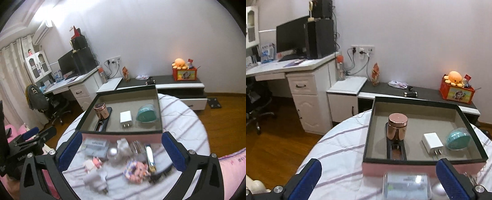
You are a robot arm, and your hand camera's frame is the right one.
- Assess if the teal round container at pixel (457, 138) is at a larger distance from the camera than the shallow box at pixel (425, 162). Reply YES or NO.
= YES
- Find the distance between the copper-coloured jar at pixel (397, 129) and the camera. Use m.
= 0.306
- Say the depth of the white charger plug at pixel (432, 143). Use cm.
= 29.5
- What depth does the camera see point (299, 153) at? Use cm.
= 112.3
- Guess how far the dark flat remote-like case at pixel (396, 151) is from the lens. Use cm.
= 29.9
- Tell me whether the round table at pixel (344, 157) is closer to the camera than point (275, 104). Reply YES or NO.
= YES
